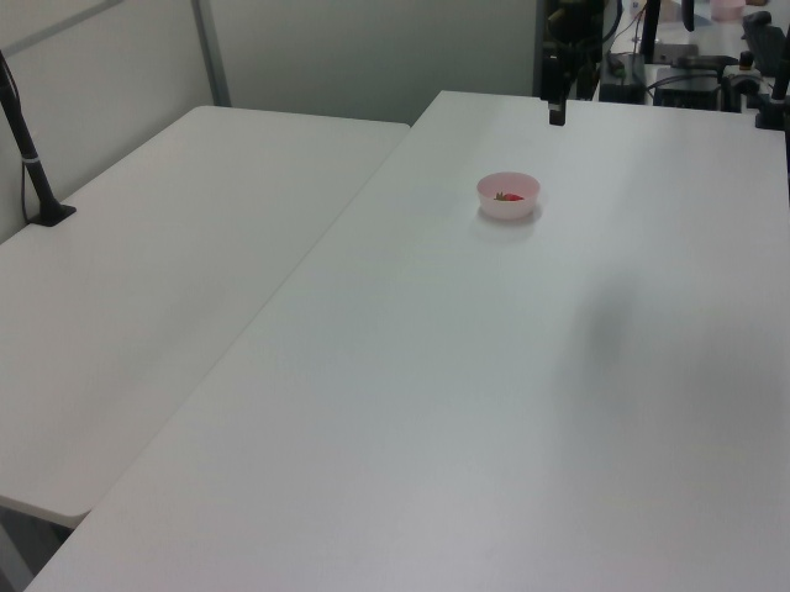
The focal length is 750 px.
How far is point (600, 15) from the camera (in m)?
0.97
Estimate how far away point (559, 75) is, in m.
0.98
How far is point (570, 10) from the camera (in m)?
0.96
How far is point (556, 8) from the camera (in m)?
0.97
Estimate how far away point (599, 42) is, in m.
1.06
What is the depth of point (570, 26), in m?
0.97
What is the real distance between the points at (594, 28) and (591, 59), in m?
0.07
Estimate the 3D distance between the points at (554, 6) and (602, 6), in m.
0.06
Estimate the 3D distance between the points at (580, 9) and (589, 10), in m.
0.01
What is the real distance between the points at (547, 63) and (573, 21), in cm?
5.9
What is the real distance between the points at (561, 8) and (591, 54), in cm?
10.2
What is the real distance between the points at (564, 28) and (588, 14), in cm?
3.3
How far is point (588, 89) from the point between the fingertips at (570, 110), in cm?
4.7
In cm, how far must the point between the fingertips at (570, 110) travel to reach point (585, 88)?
4.7
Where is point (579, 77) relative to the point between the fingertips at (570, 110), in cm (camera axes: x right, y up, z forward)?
1.5, 5.1, 1.1
